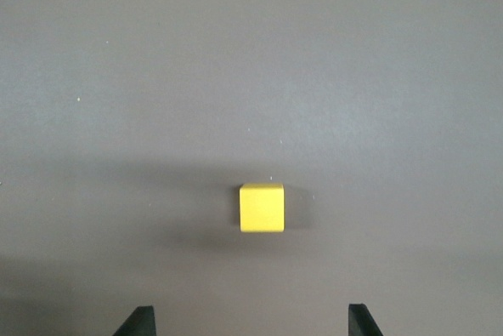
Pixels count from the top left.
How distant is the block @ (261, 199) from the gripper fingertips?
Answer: Roughly 21.5cm.
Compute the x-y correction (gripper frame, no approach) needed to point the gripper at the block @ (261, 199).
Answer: Left by 0.2cm; up by 2.7cm.
